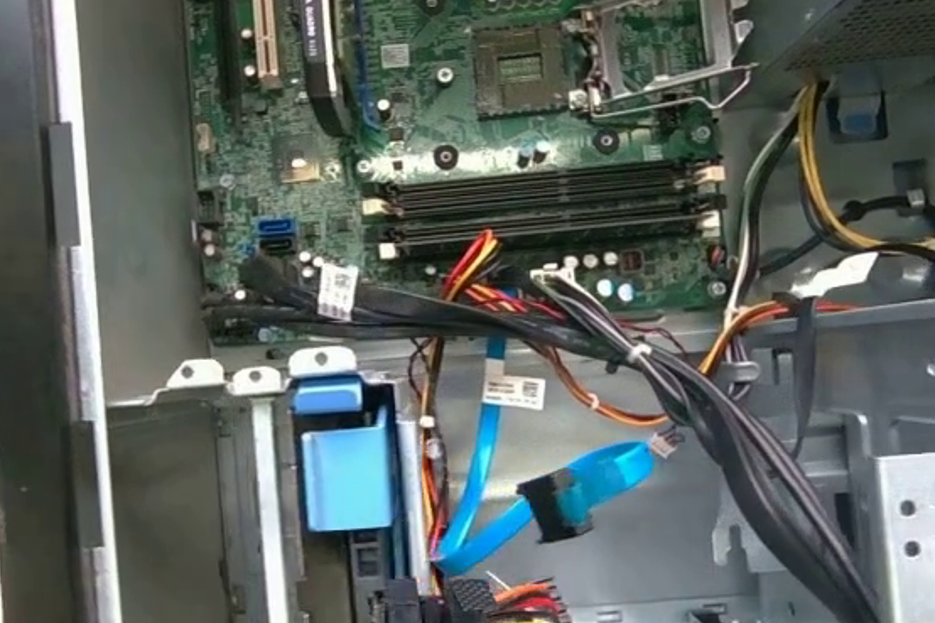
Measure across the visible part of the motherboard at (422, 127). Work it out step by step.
True span ≈ 24.4 cm
Opposite edges: (194, 127), (714, 127)
Span in pixels = 714 - 194 = 520 px
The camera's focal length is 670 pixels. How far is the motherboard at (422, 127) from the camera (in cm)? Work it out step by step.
Depth = focal length · true span / span in pixels = 670 · 24.4 / 520 = 31.4 cm
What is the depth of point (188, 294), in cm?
30.0
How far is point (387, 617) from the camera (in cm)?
13.9
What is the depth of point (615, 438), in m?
0.33
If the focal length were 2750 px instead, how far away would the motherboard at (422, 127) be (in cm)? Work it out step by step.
Depth = focal length · true span / span in pixels = 2750 · 24.4 / 520 = 129.0 cm
